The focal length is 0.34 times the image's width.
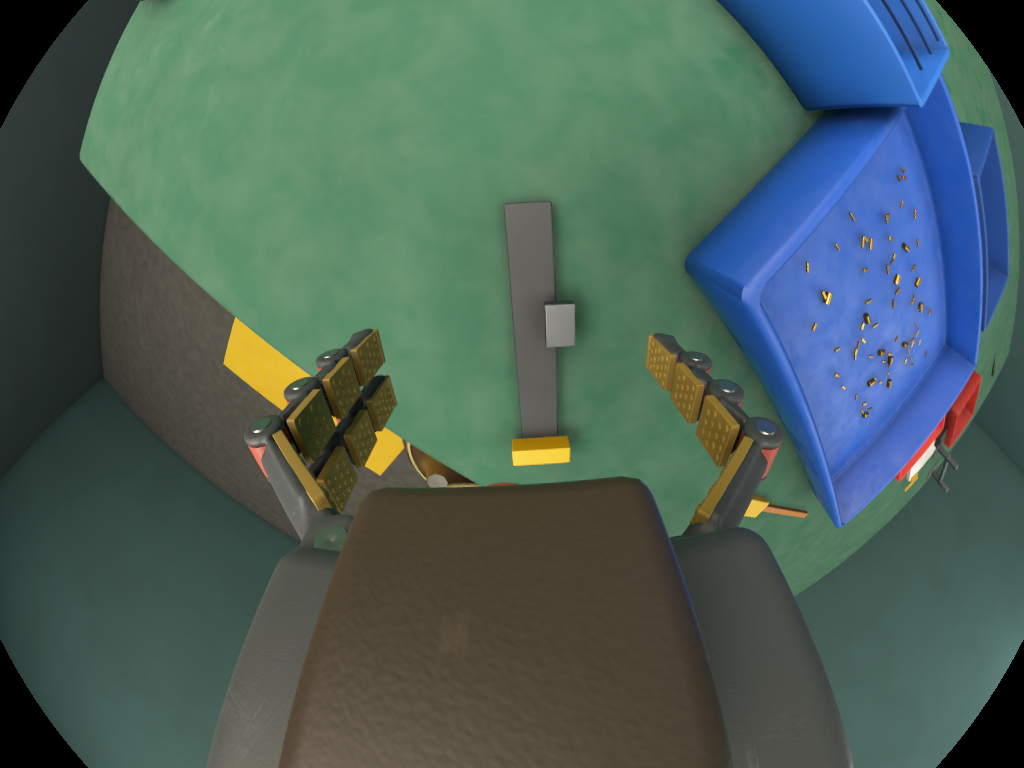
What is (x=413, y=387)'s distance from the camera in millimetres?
301

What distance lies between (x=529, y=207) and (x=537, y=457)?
0.21 meters

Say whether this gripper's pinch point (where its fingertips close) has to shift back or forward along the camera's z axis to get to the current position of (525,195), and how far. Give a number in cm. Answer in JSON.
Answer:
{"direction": "forward", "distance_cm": 5.1}

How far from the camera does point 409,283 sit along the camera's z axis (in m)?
0.25

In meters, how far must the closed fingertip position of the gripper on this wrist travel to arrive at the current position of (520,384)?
0.12

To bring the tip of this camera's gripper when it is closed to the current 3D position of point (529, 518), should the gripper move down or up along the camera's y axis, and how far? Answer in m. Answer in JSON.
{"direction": "down", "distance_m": 0.025}

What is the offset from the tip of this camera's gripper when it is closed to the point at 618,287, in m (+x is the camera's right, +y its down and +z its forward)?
(0.081, -0.062, 0.085)

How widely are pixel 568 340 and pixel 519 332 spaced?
0.04 metres

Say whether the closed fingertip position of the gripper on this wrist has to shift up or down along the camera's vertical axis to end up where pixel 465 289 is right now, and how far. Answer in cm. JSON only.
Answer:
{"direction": "up", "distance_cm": 5.9}

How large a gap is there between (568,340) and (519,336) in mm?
39

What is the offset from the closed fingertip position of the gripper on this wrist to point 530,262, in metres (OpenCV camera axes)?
(0.011, -0.074, 0.069)

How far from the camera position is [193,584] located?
1.04 metres

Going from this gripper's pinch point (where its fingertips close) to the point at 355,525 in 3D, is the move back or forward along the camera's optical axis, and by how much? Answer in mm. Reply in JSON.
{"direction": "back", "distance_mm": 139}

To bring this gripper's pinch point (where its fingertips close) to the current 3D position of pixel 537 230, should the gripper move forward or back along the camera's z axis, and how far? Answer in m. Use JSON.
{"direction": "forward", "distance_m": 0.057}

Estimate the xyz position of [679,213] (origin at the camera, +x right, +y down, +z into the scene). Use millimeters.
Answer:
(128, -131, 221)

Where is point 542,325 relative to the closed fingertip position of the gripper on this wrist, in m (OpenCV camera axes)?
(0.021, -0.032, 0.094)

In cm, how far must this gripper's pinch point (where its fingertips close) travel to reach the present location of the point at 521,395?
12.9

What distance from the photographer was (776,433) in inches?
3.38

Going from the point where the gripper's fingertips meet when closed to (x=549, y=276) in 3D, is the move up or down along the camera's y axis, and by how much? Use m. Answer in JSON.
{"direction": "up", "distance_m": 0.065}

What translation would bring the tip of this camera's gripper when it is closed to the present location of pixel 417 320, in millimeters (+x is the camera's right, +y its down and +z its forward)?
(-79, -38, 100)
